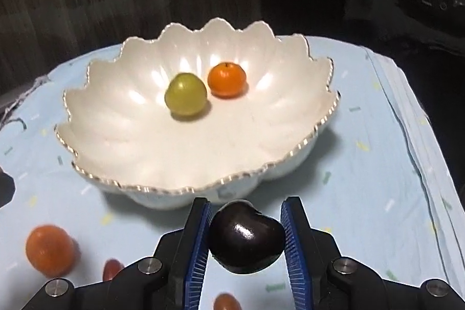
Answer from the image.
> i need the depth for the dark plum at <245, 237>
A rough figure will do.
10 centimetres
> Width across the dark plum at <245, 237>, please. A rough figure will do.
3 centimetres
